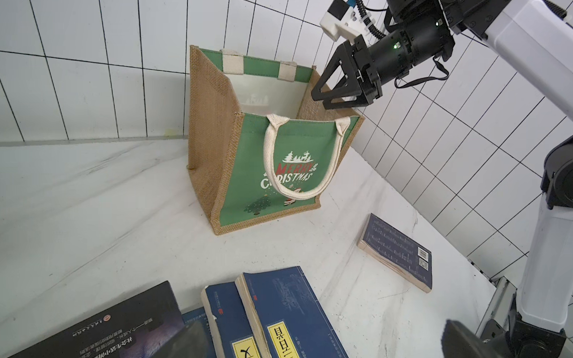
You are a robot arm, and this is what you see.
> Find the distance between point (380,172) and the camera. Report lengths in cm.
90.0 cm.
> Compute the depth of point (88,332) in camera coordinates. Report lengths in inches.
10.9 in.
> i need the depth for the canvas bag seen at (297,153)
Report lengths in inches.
16.0 in.
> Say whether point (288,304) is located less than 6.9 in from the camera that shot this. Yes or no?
No.
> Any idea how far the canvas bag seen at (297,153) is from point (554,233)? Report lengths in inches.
15.2 in.
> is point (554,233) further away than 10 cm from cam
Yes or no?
Yes.
